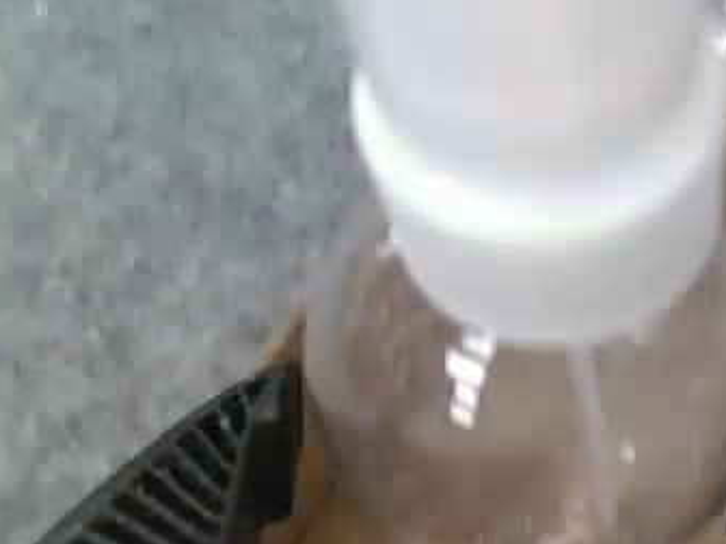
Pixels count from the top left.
<question>Can you tell if the point at (117,478) is more than 0.15 metres away from the camera? (Y/N)</question>
<answer>N</answer>
<question>Which one is closer to the lens, the point at (232,117) or the point at (176,337), in this image?</question>
<answer>The point at (176,337)</answer>
<question>How far does the point at (307,219) lie from the point of view of this shot (metres)?</question>
<answer>~0.213 metres</answer>
<question>Identify whichever of the point at (526,216) and the point at (169,91) lies farther from the camera.</question>
<answer>The point at (169,91)</answer>
<question>need distance the point at (176,361) to the point at (176,337)
In metres, please.</question>
<answer>~0.005 metres</answer>
<question>Range to the point at (176,361) (metres)?</question>
<answer>~0.197 metres</answer>
